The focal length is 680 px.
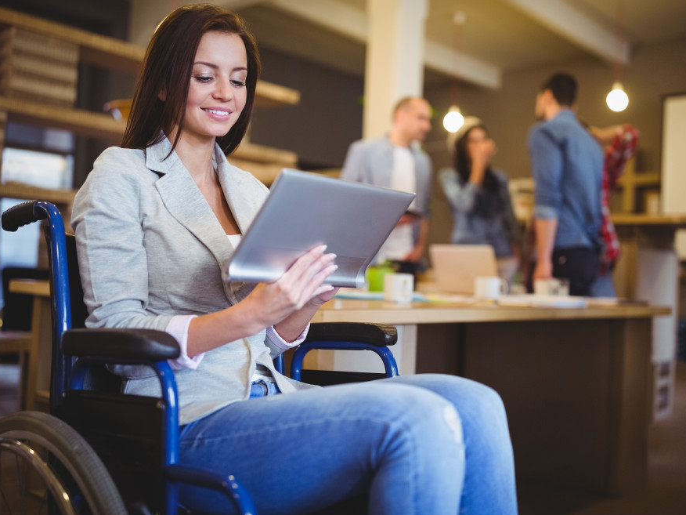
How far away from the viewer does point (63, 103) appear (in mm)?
3558

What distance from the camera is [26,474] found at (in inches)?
77.6

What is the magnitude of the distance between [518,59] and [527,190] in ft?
5.85

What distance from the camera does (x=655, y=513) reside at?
2109mm

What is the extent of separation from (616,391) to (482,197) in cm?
147

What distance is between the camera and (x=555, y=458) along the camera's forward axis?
2495mm

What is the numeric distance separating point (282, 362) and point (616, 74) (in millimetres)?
7073

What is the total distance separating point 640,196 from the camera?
7.16 metres

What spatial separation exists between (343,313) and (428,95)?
27.0 feet

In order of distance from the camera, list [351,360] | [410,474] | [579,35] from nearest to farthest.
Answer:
[410,474]
[351,360]
[579,35]

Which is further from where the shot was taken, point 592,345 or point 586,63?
point 586,63

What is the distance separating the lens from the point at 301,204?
2.74 feet

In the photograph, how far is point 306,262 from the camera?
90cm

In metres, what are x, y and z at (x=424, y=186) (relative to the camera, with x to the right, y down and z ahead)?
(0.45, -0.39, 3.72)

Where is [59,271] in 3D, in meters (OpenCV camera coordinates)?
(-0.41, 0.02, 0.99)

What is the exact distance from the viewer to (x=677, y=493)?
2.32m

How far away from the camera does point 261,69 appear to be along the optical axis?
1252 mm

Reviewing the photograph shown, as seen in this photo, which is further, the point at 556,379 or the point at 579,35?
the point at 579,35

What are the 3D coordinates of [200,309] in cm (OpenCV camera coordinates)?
(-22, 8, 104)

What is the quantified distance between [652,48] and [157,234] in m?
7.37

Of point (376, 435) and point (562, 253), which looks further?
point (562, 253)

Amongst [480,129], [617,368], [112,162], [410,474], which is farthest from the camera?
[480,129]

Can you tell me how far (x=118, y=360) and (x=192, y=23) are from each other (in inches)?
21.1
